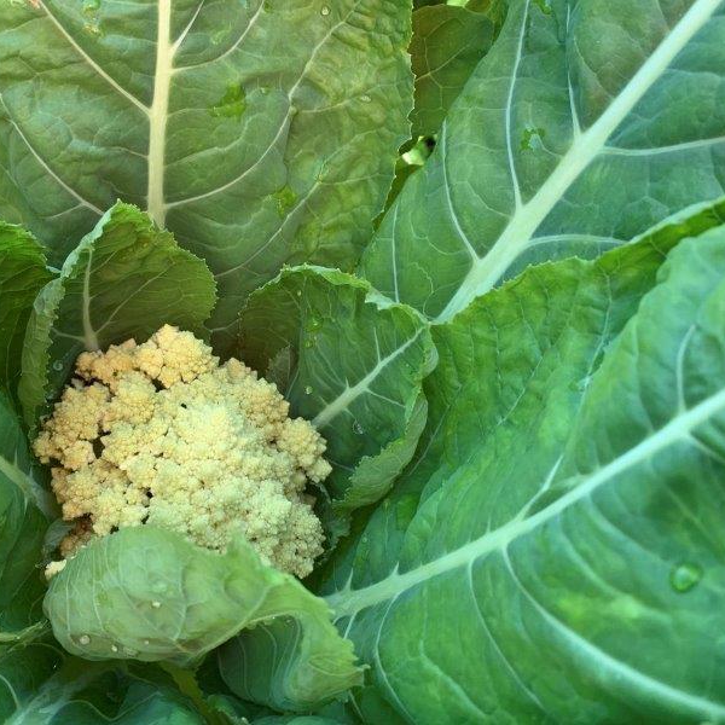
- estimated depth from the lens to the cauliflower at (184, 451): 660 mm.
